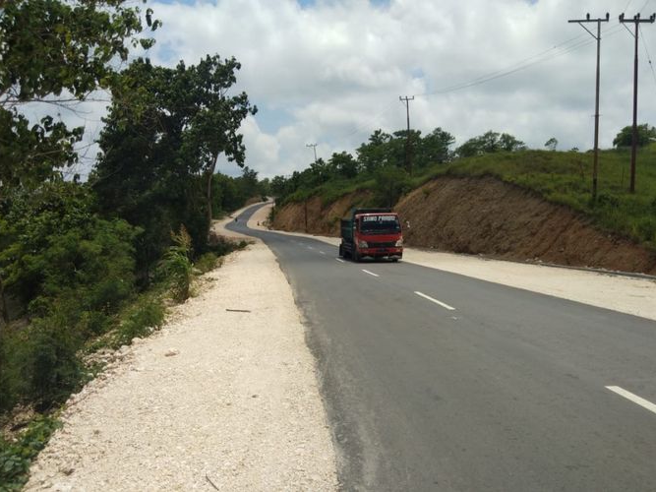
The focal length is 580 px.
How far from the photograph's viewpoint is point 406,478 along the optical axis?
14.2 feet

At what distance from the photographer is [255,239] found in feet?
206

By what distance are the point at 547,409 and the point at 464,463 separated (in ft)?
5.50

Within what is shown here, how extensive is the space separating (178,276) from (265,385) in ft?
32.8

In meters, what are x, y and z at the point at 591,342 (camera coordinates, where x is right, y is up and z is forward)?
(4.08, -1.50, 8.92)

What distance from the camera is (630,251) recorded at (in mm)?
23941

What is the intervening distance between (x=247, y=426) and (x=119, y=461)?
1.20 meters

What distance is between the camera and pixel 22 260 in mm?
28668

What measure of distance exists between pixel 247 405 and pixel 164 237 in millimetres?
36832

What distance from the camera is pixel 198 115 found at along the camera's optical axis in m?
39.3

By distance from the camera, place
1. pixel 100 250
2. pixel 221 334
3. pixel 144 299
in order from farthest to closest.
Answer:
pixel 100 250
pixel 144 299
pixel 221 334

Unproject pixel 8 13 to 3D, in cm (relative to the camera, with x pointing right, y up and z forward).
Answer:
(-328, 239, 599)

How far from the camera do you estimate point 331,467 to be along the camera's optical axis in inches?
180

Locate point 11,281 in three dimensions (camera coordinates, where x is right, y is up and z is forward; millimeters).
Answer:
(-15851, -1797, 29161)

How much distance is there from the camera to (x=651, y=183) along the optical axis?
105ft

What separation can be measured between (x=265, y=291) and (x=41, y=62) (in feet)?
37.0

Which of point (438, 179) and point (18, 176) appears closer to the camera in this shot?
point (18, 176)

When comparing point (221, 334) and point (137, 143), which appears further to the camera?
point (137, 143)

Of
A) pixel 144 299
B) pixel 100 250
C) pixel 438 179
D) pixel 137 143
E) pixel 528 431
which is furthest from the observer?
pixel 438 179

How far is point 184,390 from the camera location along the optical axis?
6812mm

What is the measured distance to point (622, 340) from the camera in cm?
904

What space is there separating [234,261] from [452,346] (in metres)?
24.6

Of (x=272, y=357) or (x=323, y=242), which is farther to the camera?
(x=323, y=242)
